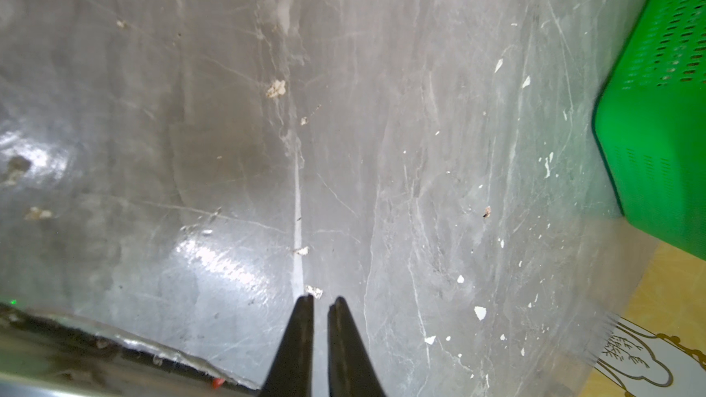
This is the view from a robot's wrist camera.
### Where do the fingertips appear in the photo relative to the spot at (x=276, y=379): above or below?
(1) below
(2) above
2

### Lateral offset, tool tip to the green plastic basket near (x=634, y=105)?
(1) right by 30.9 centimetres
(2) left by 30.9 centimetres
1

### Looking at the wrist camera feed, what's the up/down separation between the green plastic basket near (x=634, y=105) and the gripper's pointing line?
Up by 1.2 centimetres

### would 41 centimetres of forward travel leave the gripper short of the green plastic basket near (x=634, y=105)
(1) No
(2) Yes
1

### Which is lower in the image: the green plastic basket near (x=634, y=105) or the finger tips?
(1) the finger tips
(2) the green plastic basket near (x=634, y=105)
1

